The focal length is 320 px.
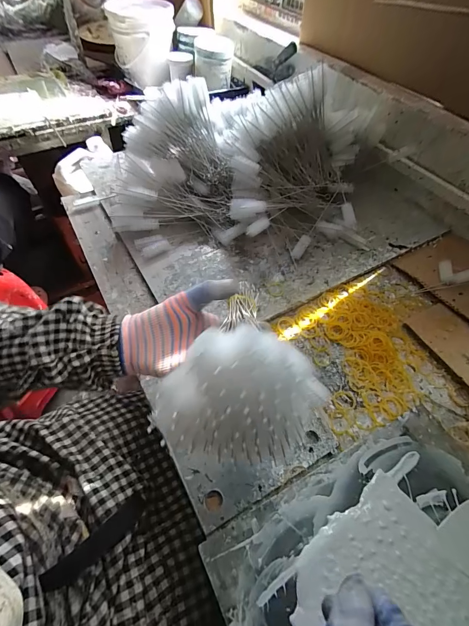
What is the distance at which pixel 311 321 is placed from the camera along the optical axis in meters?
0.520

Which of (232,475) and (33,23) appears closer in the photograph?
(232,475)

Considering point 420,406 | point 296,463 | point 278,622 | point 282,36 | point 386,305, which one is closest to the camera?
point 278,622

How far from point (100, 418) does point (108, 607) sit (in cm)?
23.2

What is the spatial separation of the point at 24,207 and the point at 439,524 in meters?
1.779

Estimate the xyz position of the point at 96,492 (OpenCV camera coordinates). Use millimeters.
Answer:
(-175, 228, 410)

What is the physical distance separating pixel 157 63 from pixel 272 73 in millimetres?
346

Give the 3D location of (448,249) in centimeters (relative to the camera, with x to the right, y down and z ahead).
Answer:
(40.7, -12.1, 61.4)

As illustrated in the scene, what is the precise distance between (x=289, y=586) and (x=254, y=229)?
1.522 feet

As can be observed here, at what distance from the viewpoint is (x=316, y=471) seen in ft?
1.280

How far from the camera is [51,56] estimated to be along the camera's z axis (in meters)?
0.982

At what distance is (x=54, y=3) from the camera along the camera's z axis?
115.8 cm

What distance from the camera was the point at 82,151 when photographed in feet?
2.887

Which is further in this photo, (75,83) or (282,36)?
(75,83)

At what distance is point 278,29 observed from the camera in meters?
0.837

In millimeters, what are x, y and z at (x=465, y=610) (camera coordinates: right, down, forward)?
(224, 289, 313)

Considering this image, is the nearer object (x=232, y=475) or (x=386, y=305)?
(x=232, y=475)

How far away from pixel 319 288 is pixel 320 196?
20.0 cm

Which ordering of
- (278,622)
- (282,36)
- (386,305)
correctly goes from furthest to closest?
1. (282,36)
2. (386,305)
3. (278,622)

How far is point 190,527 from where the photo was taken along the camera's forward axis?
441mm

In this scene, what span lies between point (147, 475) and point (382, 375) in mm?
381

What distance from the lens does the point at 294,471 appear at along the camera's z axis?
39.0cm

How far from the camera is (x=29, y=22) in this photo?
120.4cm
